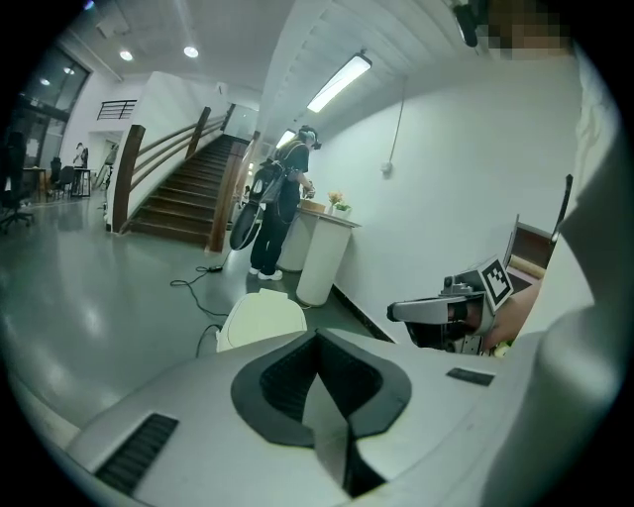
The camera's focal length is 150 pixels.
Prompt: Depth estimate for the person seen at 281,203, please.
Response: 1.267 m

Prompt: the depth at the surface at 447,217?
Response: 0.757 m

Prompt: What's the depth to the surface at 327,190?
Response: 2.173 m

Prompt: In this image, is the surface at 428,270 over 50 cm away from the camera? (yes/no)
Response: yes

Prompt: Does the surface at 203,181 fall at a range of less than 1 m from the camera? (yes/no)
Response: no

